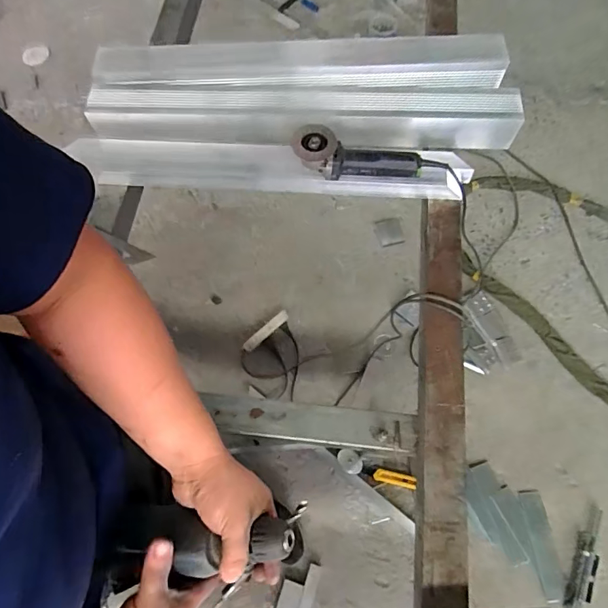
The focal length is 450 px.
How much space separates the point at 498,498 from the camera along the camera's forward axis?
1227 mm

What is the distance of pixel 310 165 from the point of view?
0.979 metres

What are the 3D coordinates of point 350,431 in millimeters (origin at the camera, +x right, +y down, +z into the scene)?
(99, 270, 946)

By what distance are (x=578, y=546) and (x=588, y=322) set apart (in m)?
0.667

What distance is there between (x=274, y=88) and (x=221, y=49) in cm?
15.8

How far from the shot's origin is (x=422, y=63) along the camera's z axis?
1141 mm

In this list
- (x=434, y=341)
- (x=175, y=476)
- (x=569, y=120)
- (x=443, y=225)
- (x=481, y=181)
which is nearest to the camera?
(x=175, y=476)

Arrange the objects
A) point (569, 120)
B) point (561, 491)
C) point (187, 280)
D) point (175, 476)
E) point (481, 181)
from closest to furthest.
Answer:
point (175, 476)
point (561, 491)
point (187, 280)
point (481, 181)
point (569, 120)

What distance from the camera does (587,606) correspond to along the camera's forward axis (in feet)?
3.630

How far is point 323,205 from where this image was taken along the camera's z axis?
1.573m

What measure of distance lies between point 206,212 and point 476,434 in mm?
1107

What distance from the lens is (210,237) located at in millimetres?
1529

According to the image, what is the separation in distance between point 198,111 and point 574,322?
1291mm

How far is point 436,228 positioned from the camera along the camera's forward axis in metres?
1.052

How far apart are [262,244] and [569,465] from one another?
114.5 cm

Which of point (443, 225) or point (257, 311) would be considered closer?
point (443, 225)

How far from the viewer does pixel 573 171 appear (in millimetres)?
1690

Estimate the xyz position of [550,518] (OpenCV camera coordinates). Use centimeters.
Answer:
(66.4, 57.9, 120.2)

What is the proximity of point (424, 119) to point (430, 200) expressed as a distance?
19.8cm

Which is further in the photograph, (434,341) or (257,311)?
(257,311)

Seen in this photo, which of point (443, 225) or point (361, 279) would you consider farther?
point (361, 279)

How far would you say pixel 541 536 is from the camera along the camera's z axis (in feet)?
3.858

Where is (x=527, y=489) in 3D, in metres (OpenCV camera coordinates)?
(0.617, 0.512, 1.233)
